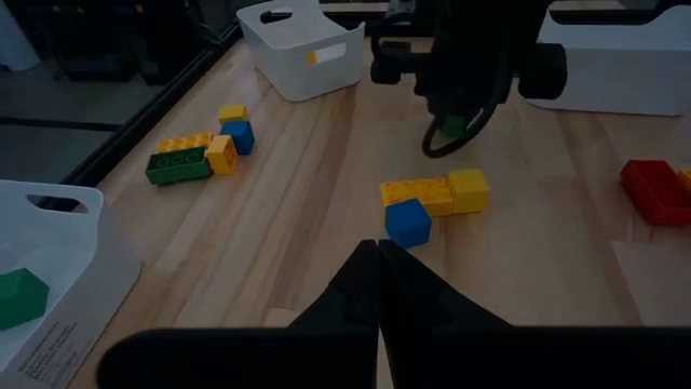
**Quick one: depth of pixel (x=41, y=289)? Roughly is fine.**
29 centimeters.

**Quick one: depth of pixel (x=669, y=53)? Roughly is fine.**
36 centimeters.

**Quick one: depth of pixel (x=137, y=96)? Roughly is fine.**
232 centimeters.

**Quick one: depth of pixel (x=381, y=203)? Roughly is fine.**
35 centimeters.

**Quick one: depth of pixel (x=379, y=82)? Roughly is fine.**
37 centimeters.

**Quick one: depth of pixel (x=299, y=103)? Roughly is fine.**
49 centimeters.

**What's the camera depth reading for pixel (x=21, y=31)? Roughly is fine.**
254 centimeters.

